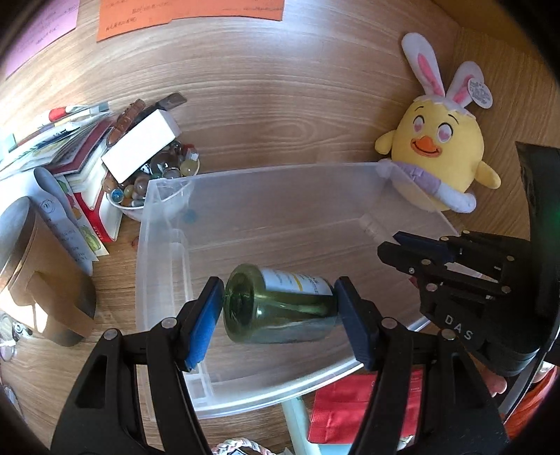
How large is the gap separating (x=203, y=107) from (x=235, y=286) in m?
0.21

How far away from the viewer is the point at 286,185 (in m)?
0.19

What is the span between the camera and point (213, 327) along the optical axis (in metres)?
0.09

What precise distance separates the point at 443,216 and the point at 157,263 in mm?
249

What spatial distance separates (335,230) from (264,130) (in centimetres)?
15.4

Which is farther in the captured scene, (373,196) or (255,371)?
(373,196)

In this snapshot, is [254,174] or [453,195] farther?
[453,195]

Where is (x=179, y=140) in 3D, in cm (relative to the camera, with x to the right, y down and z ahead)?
(-12.2, -10.5, 22.9)

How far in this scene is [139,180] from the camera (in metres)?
0.17

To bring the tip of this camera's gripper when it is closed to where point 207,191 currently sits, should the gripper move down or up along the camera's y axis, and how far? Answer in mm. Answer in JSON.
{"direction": "up", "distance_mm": 64}

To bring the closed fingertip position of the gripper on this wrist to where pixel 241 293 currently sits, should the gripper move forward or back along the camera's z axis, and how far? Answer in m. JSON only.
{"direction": "back", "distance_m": 0.037}

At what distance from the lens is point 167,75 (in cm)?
16.7

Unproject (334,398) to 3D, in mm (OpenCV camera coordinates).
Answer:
(35, 110, 102)

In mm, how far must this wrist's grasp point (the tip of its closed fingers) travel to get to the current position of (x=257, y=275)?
42

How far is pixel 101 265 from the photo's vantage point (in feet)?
0.55

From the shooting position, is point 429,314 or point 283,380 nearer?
point 429,314

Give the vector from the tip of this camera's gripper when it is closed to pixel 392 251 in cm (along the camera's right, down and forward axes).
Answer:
(8.7, -1.5, 1.7)

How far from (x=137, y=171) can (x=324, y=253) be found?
0.21 meters

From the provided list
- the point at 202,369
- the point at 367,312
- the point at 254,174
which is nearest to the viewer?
the point at 367,312

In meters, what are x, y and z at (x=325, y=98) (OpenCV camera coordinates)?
(0.062, -0.171, 0.247)

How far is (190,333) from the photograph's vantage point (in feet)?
0.23

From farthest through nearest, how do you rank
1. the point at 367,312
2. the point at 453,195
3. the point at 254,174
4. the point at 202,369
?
the point at 453,195 > the point at 254,174 > the point at 202,369 > the point at 367,312

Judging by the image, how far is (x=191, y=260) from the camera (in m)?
0.19

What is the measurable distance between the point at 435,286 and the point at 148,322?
0.15 m

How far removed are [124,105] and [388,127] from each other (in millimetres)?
390

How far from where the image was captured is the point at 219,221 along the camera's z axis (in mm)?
199

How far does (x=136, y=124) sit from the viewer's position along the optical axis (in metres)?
0.14
